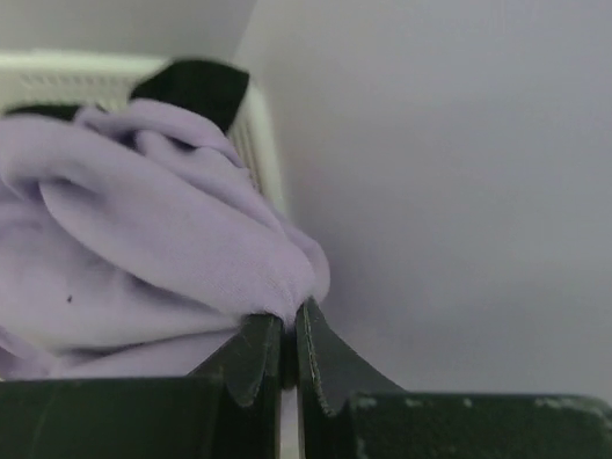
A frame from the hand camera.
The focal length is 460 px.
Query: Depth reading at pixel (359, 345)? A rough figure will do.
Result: 13 inches.
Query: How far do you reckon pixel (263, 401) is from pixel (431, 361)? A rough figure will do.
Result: 9 inches.
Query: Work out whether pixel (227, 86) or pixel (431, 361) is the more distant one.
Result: Pixel (227, 86).
